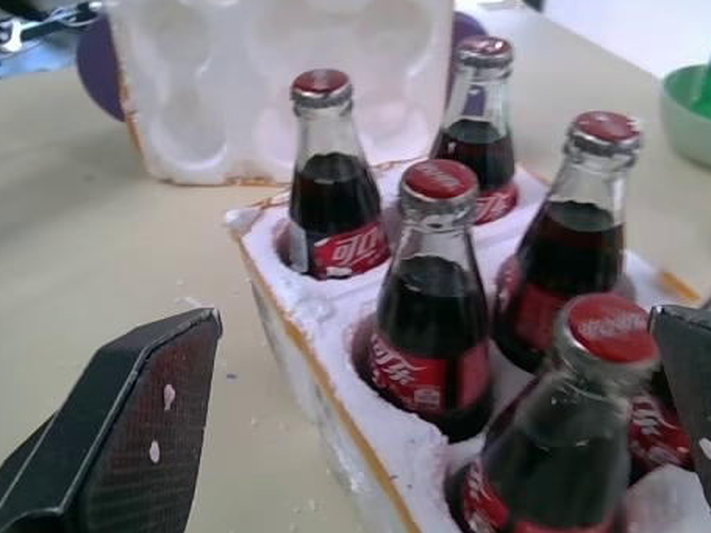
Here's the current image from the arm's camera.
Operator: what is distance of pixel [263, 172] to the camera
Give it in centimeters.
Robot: 53.1
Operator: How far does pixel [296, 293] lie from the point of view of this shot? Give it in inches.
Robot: 11.4
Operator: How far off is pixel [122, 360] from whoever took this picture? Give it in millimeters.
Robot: 74
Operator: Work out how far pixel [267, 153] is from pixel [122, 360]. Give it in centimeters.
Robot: 46.1
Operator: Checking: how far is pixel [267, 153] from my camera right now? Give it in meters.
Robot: 0.520
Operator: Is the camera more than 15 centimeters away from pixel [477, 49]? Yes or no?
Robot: Yes
